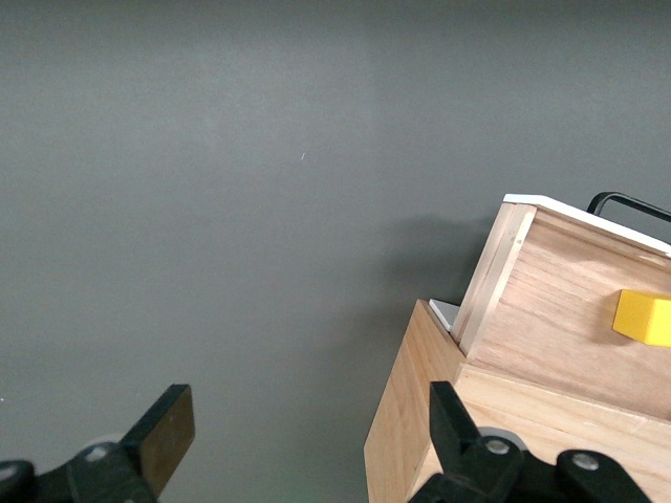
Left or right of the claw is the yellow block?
right
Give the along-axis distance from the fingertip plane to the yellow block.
25.8 centimetres
